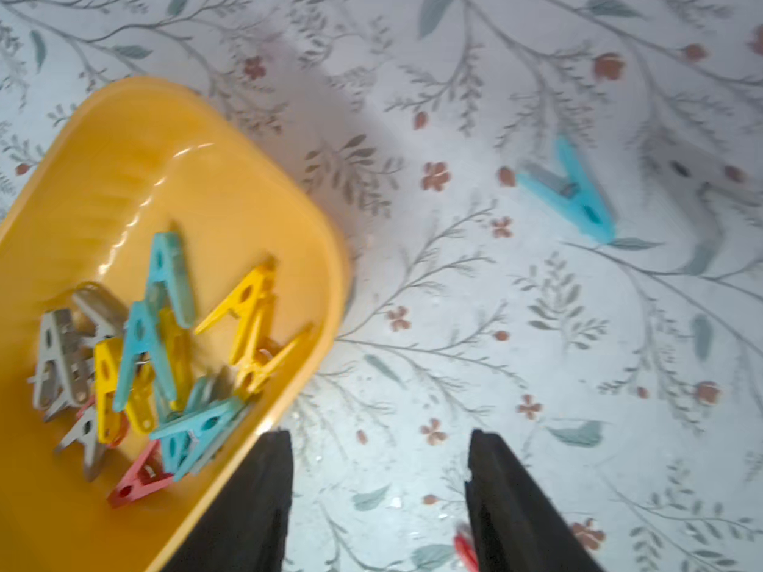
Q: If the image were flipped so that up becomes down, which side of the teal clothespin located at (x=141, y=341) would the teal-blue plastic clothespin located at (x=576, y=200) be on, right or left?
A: right
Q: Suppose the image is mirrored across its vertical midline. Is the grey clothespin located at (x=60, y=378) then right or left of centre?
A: right
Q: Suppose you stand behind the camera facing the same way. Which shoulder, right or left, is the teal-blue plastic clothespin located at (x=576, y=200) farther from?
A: left
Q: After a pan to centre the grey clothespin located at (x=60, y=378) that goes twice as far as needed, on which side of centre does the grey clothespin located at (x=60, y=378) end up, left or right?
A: right
